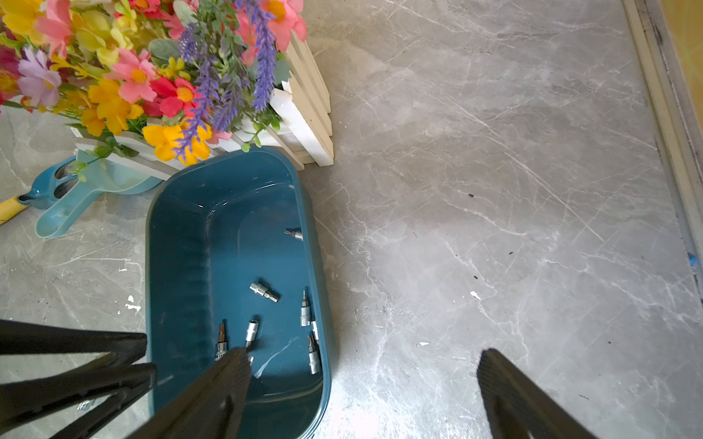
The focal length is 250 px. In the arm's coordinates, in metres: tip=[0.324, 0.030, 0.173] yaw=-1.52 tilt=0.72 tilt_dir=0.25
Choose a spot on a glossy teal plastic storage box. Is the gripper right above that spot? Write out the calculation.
Glossy teal plastic storage box: pixel (225, 207)
Where the gripper would land: (389, 312)
Gap right in the picture: about -0.200 m
Gap up in the picture: about 0.111 m
Picture right, in the arm's axes = (cos(yaw), sin(yaw)) = (cos(-1.52), sin(-1.52)) = (0.051, -0.999)
Picture up, in the arm's axes = (-sin(yaw), cos(yaw)) = (0.999, 0.051)
Move = gap right * picture right + gap up * picture up = -0.200 * (0.051, -0.999) + 0.111 * (0.999, 0.051) = (0.101, 0.205) m
New position = tip + move = (0.324, 0.030) + (0.101, 0.205) = (0.425, 0.235) m
Length of the move = sqrt(0.101^2 + 0.205^2) = 0.229 m
Lined up (within 0.02 m)? 0.229 >= 0.02, so no
